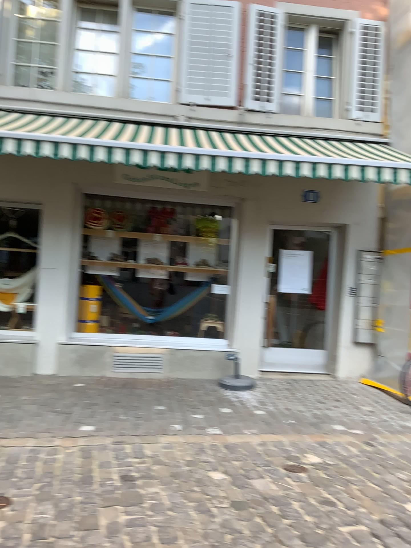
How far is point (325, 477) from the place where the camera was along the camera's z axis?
3.20 metres

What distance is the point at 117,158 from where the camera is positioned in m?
4.48

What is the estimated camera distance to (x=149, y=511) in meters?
2.64

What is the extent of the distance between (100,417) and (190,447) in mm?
1074

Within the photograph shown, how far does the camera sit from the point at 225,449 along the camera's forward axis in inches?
143

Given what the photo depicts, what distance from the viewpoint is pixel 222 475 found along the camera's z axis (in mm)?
3158

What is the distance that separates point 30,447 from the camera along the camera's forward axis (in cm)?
356

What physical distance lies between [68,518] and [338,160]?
394 centimetres

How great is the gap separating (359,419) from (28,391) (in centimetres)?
347

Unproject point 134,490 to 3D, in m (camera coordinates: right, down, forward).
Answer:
(-0.44, 1.41, 2.90)

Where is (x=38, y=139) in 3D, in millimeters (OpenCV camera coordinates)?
(-1606, -1246, 4418)

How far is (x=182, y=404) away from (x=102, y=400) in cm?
84

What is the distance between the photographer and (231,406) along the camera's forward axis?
4797mm

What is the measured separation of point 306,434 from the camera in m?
4.04

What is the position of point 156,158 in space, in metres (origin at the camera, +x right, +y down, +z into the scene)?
(-0.48, -1.09, 4.55)

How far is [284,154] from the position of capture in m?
4.77

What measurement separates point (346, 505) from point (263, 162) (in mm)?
3100
